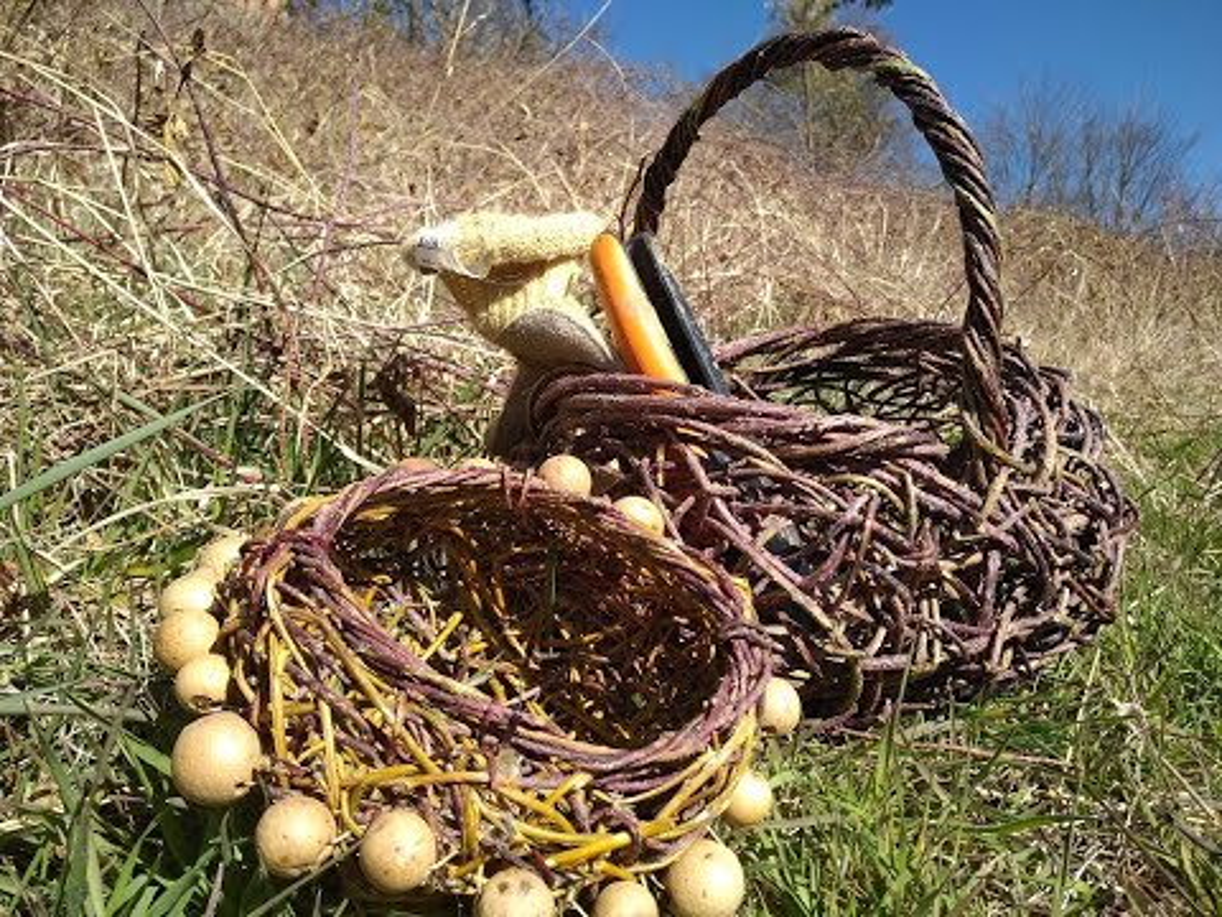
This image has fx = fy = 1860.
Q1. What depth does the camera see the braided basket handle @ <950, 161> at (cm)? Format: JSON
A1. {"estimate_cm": 96.2}

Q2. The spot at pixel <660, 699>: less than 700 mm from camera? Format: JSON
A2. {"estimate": false}

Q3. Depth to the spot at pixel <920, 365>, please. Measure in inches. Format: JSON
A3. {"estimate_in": 45.9}

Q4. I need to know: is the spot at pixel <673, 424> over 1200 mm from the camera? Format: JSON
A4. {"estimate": false}

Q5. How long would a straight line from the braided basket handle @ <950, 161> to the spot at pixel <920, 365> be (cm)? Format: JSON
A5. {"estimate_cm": 22.5}

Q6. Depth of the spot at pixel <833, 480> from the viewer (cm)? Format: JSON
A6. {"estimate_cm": 90.6}

